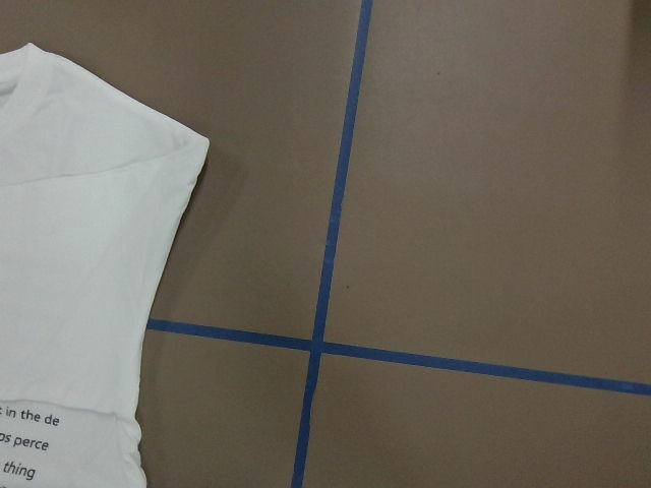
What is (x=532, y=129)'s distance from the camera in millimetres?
435

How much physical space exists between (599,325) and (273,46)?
39.5 centimetres

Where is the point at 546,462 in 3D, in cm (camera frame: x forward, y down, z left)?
(41.9, 19.6, -19.6)

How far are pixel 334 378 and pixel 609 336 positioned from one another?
252 mm

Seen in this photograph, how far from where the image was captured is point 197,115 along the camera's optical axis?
439 mm

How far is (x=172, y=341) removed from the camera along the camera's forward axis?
0.427 metres

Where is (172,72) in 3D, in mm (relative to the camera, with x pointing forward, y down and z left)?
(442, -160, 145)

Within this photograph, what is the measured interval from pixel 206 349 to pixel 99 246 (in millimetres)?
137

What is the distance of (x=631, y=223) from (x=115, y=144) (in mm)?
481

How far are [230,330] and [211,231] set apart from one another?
93 millimetres

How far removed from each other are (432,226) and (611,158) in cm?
17.7

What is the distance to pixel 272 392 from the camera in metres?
0.423

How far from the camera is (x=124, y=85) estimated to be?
0.441 meters

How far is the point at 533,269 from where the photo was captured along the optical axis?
0.428m

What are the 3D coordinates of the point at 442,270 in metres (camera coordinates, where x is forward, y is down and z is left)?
(0.429, 0.026, -0.106)

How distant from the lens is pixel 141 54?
443 millimetres

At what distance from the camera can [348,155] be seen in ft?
1.428

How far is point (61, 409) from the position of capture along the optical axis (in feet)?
1.389
